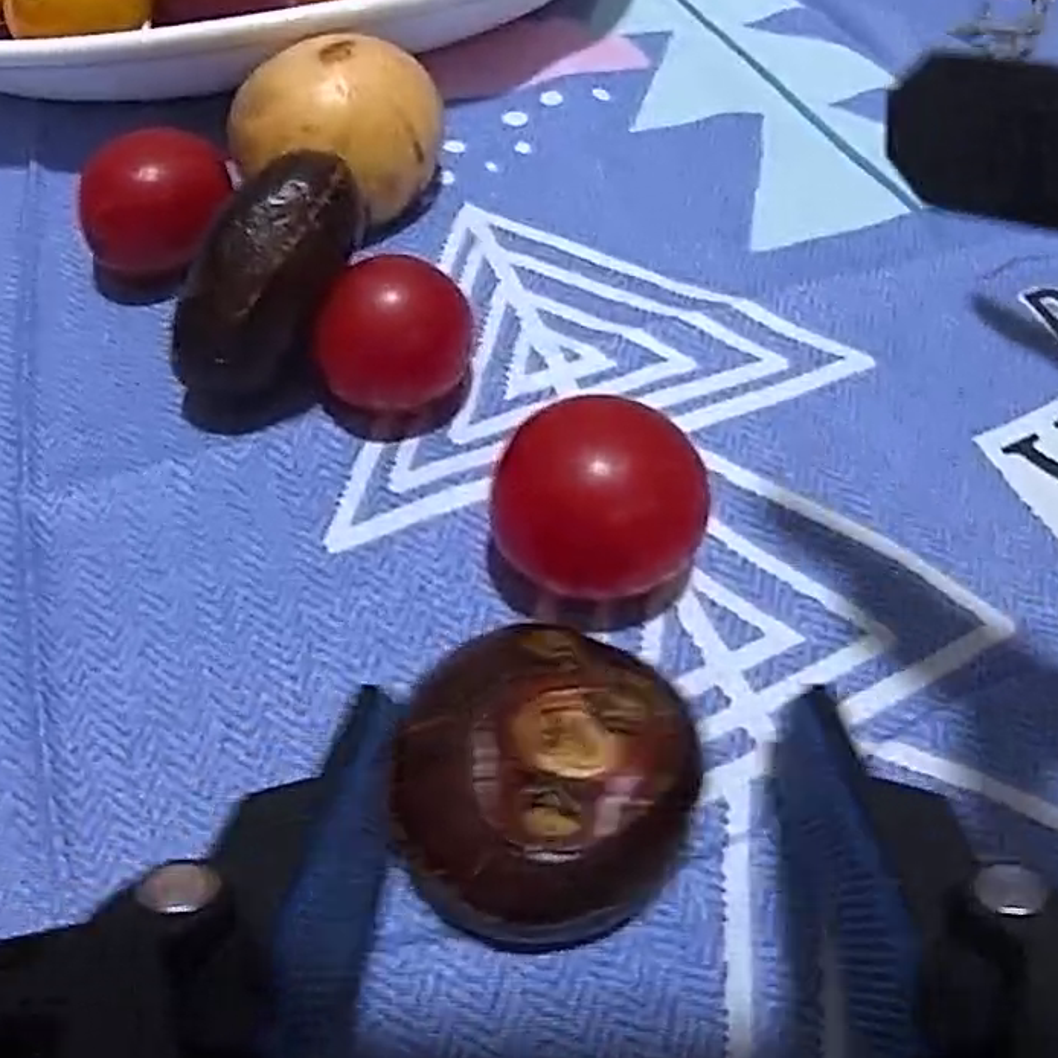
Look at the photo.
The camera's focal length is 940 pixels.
- The dark oblong fruit located at <267, 269> is not as close as the dark brown round fruit located at <546, 787> to which side edge of the photo, left or right?
A) right
B) left
- A
- Which direction, left or right as seen in the image, should the dark brown round fruit located at <546, 787> be nudged to get it closer to the dark oblong fruit located at <267, 269>?
A) right
B) left
- B
- Suppose another picture is butted against this photo's right edge. Is the tan round fruit located at <336, 124> nearer that shared border than the opposite edge?
A) no
B) yes
- A
- To make the tan round fruit located at <336, 124> as far from the camera as the dark brown round fruit located at <546, 787>, which way would the tan round fruit located at <336, 124> need to move, away from the camera or toward the camera?
A) toward the camera
B) away from the camera
- A
